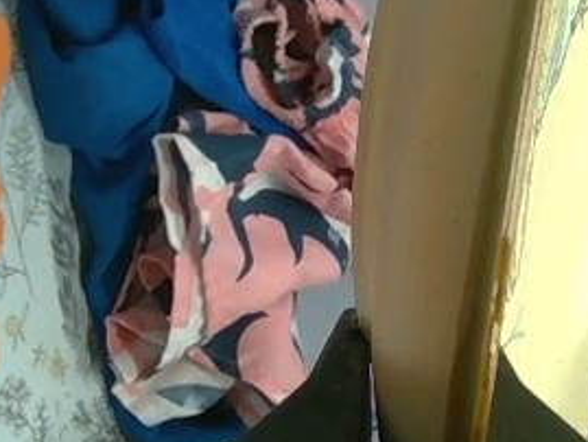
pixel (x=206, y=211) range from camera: 16 in.
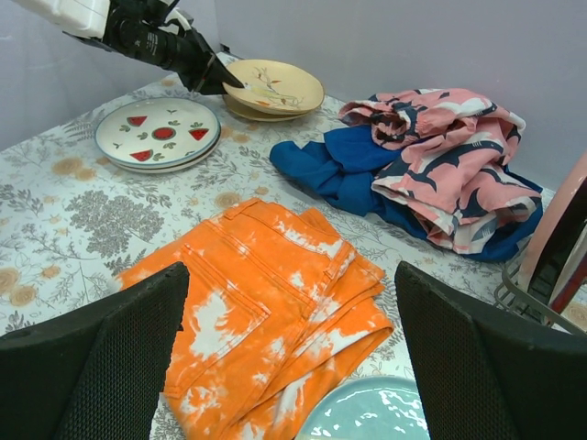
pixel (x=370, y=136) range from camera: 23 in.
